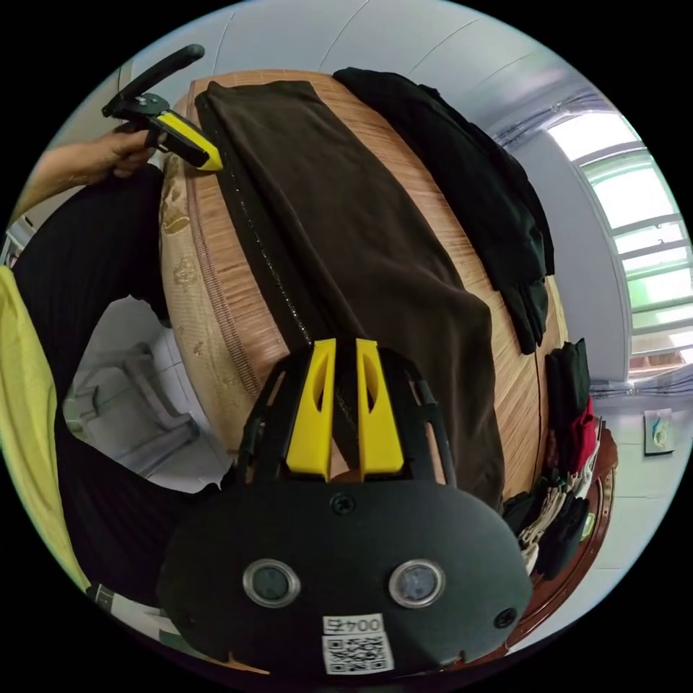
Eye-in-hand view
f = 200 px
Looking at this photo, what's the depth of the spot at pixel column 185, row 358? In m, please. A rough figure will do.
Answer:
approximately 0.20 metres
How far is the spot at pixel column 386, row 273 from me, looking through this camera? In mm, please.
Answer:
approximately 241 millimetres
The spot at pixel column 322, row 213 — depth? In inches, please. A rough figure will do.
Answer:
approximately 9 inches
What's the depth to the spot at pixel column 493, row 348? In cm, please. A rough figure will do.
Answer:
approximately 39 centimetres
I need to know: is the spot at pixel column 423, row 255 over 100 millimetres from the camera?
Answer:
yes
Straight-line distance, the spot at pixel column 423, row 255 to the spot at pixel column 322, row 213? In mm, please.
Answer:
approximately 160 millimetres
